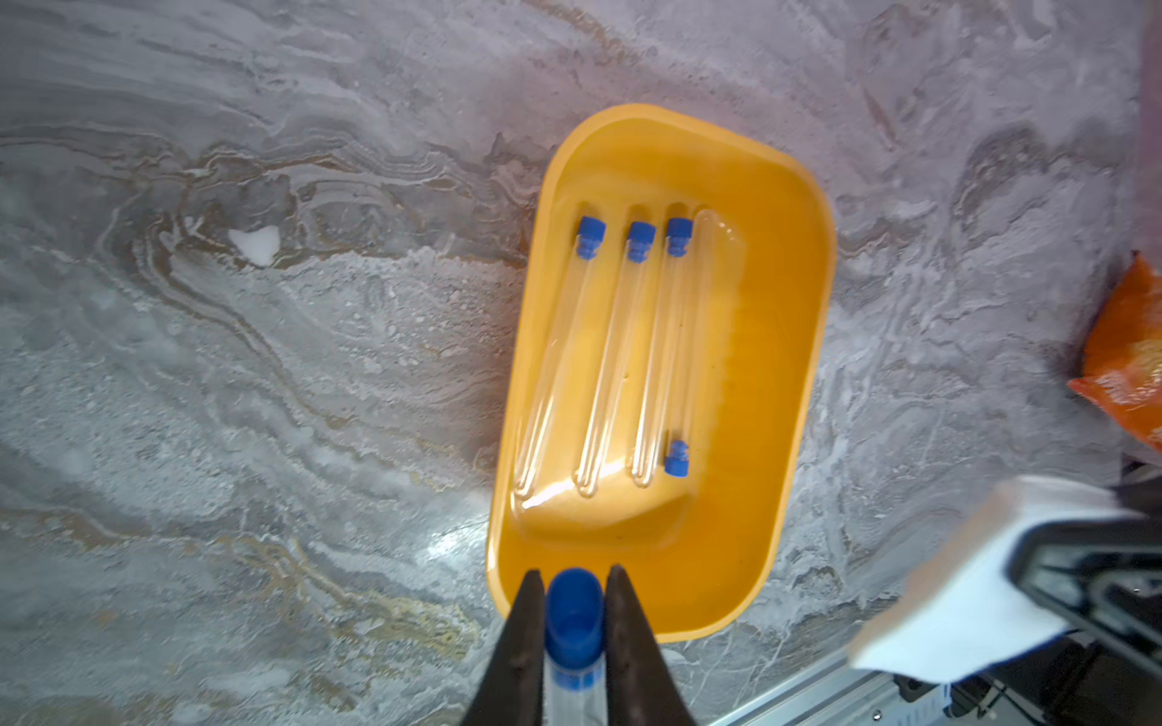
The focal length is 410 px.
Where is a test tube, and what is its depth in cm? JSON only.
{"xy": [590, 230], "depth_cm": 22.9}
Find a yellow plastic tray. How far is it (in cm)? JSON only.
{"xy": [647, 164], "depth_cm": 22.4}
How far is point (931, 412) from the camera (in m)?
0.350
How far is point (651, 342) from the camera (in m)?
0.259
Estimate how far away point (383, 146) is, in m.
0.210
